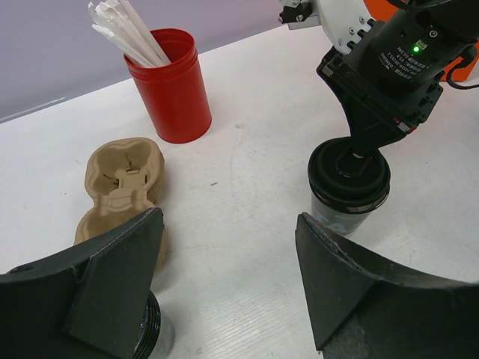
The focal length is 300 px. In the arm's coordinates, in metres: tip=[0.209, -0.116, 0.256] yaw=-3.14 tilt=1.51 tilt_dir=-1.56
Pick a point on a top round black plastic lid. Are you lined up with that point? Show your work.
Top round black plastic lid: pixel (346, 191)
Going straight down, the gripper lands at: (253, 317)
Error right in the picture ≈ 0.104 m
Error up in the picture ≈ 0.099 m
Picture right, in the arm's axes = (cos(yaw), sin(yaw)) = (cos(-3.14), sin(-3.14)) = (-1.000, -0.002)
Picture up, in the arm's axes = (-sin(yaw), cos(yaw)) = (0.002, -1.000)
Move = error right × picture right + error up × picture up = 0.104 × (-1.000, -0.002) + 0.099 × (0.002, -1.000) = (-0.104, -0.099) m
New position = tip + move = (0.209, -0.116) + (-0.104, -0.099) = (0.105, -0.215) m
Length of the move = √((-0.104)² + (-0.099)²) = 0.144 m
Lined up (within 0.02 m)? 0.144 ≥ 0.02, so no
